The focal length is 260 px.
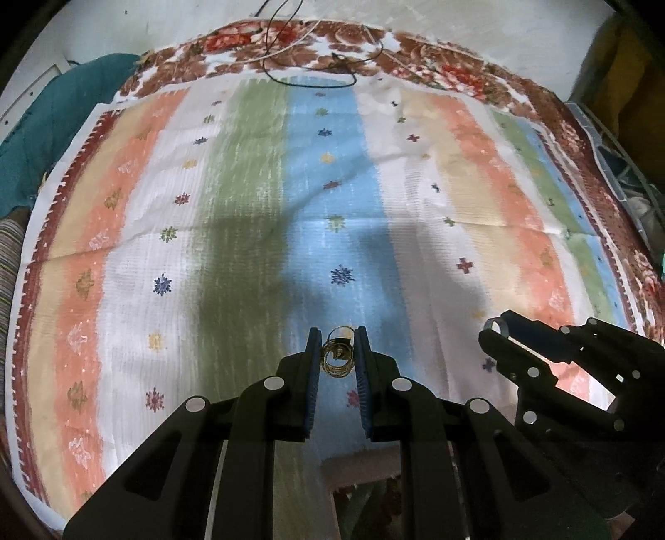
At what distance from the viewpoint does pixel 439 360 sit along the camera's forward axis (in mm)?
224

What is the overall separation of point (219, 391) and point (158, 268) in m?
0.142

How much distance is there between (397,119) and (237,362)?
0.433m

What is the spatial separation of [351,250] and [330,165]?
129 mm

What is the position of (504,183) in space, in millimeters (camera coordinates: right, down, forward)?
(294, -159, 358)

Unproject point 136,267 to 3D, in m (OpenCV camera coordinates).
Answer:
(-0.220, -0.007, 0.217)

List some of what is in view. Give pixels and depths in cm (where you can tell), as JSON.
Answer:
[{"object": "silver ring", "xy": [495, 325]}, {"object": "cloth", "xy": [249, 208], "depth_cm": 26.9}, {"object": "gold earring", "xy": [338, 360]}]

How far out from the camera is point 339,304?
0.782 ft

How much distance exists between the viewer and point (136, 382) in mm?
171

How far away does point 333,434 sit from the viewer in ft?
0.614

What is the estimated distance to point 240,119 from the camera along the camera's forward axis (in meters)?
0.333

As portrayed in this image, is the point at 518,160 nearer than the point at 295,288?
No

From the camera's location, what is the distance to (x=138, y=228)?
0.237 meters

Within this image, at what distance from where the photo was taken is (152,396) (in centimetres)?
16.9

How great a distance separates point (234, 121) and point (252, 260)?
256 millimetres

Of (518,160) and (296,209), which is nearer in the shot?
(296,209)

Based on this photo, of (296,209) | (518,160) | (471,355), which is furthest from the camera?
(518,160)

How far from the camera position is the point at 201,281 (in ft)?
0.742
